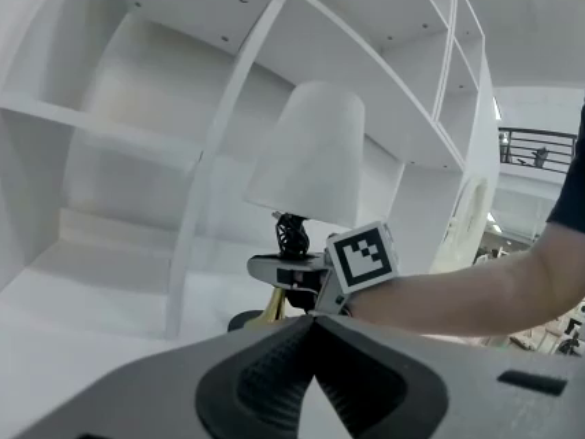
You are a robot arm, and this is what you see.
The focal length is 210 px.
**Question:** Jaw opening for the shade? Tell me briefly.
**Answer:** The real width of the shade is roughly 11.7 cm.

